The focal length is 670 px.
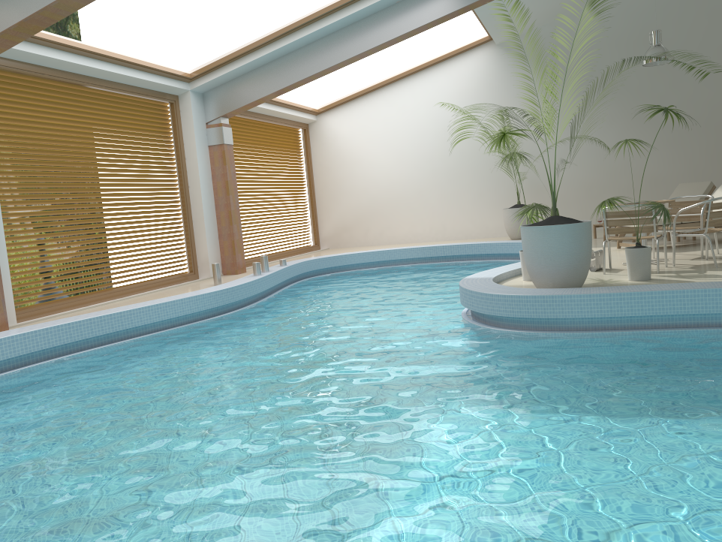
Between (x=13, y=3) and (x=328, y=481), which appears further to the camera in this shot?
(x=13, y=3)

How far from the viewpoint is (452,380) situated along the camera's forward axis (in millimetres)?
4521

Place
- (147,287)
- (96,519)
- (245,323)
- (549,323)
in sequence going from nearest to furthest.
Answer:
(96,519)
(549,323)
(245,323)
(147,287)

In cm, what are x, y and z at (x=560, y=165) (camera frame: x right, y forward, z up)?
(425, 1413, 225)

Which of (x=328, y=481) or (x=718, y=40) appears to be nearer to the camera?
(x=328, y=481)

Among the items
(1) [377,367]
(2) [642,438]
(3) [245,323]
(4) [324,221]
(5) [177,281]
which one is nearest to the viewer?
(2) [642,438]

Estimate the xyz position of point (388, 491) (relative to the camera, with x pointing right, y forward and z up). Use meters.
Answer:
(0.12, 2.89, -0.95)

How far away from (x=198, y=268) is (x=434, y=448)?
839cm

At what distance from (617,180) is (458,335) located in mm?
9355

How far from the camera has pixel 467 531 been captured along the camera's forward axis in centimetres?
248

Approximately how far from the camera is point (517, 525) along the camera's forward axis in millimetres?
2487

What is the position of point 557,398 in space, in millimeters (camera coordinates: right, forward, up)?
(1167, 3946, -756)

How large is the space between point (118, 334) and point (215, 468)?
14.4 ft

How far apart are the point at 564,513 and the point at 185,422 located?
8.10ft

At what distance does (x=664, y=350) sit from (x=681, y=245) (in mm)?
5291

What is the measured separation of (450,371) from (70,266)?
605 cm

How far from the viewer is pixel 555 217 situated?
6292 millimetres

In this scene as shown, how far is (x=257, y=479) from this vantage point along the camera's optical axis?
10.4 ft

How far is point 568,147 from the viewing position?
1404cm

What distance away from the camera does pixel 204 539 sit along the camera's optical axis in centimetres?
261

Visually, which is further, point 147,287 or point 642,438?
point 147,287

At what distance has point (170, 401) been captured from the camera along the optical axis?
4.65 meters

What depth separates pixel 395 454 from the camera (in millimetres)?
3303
